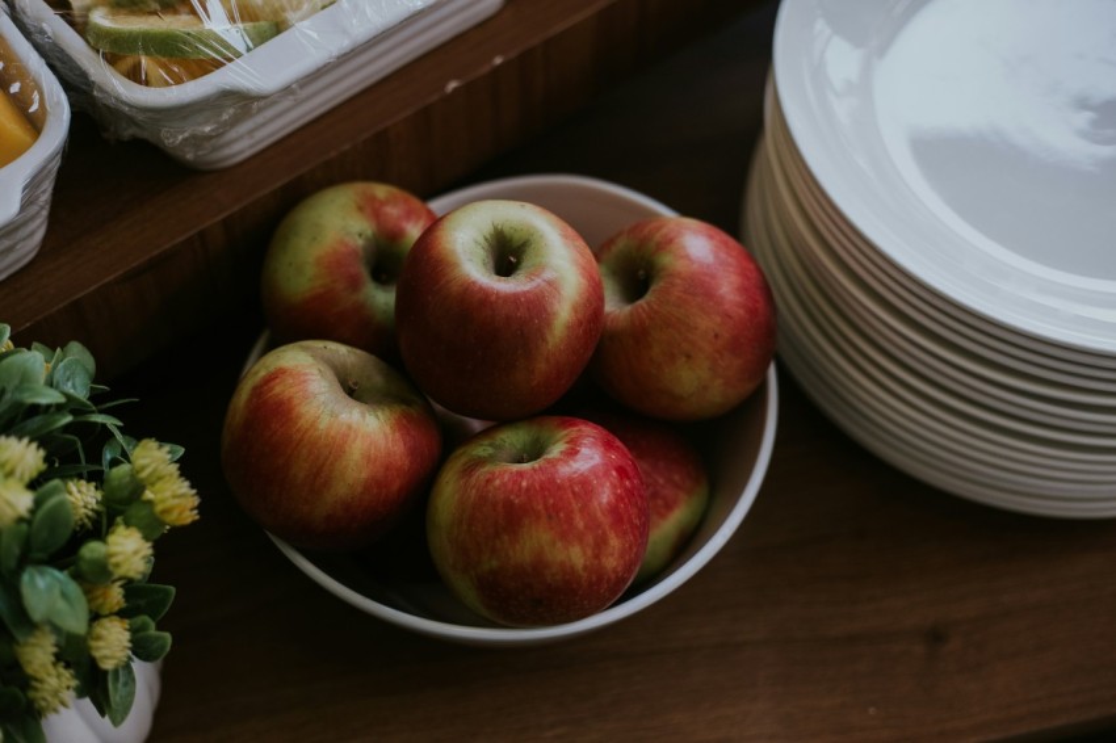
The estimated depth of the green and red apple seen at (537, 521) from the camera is 61 cm.
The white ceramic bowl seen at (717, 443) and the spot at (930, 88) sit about 17 cm from each other.
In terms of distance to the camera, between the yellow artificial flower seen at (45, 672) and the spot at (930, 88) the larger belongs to the spot at (930, 88).
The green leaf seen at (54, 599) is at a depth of 52 cm.
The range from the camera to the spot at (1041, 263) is 67 cm.
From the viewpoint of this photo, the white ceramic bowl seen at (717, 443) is 72 cm away.
